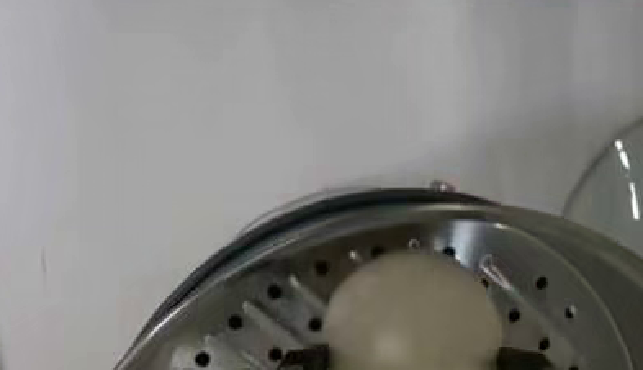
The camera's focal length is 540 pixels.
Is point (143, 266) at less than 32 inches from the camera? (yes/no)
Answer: Yes.
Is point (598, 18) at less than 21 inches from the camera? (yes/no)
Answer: Yes.
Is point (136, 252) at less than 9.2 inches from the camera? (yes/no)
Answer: No.
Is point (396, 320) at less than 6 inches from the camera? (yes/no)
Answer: No.
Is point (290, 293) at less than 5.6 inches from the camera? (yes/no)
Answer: No.
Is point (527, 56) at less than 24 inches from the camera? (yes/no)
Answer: Yes.
